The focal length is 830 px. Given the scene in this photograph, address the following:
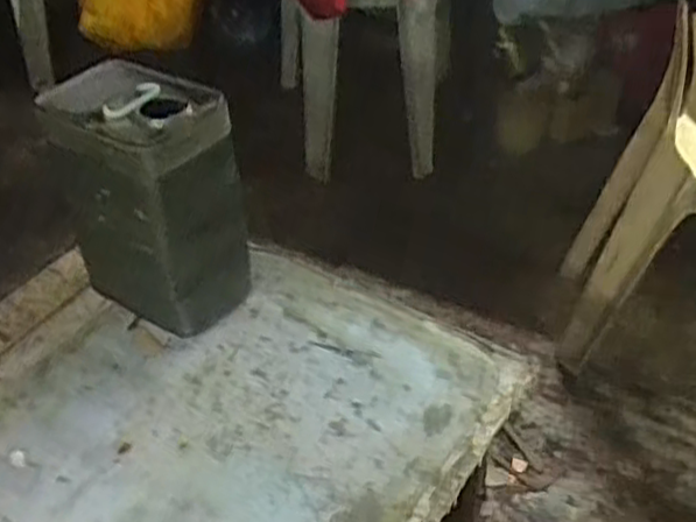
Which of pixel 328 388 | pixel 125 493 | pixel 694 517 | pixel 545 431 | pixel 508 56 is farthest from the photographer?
pixel 508 56

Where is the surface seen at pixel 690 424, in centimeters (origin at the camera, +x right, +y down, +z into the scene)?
(53.5, 25.6, 131.2)

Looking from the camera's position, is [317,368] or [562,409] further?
[562,409]

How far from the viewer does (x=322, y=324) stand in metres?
0.857

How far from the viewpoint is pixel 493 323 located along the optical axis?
1.478 metres

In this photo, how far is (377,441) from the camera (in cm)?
74.7

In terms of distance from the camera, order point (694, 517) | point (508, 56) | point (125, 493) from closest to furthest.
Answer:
point (125, 493) < point (694, 517) < point (508, 56)

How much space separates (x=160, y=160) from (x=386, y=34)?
103.1cm

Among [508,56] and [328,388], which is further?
[508,56]

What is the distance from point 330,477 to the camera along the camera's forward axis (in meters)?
0.722

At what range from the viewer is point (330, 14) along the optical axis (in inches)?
59.83

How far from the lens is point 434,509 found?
27.48 inches

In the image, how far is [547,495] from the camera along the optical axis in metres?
1.230

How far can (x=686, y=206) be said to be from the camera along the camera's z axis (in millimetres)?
1142

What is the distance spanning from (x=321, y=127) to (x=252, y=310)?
99.6cm

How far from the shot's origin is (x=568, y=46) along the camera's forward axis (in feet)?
5.217

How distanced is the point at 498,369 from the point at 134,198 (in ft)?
1.239

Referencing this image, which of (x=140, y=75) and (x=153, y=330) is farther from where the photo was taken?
(x=153, y=330)

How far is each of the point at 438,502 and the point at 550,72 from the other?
1.218 m

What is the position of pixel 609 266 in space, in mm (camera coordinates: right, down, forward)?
(419, 8, 1347)

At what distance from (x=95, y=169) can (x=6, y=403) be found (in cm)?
24.1

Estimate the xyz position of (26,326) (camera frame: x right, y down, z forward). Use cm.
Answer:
(-33.5, 6.9, 86.3)

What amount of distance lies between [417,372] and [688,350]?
80.2cm
